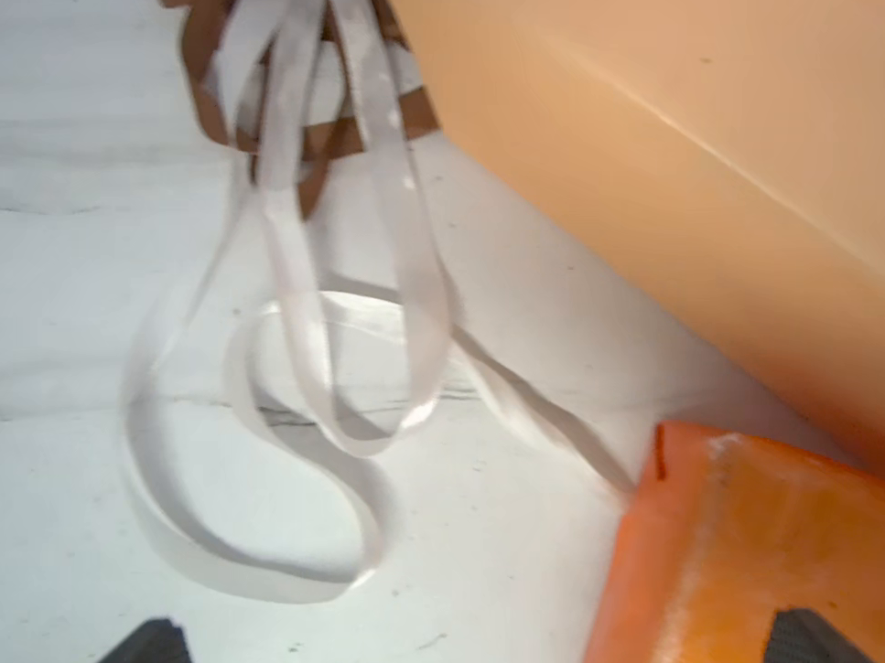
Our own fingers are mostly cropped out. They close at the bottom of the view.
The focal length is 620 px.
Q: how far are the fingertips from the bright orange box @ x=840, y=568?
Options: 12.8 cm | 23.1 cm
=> 12.8 cm
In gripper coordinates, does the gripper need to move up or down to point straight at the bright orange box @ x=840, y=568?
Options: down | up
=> down
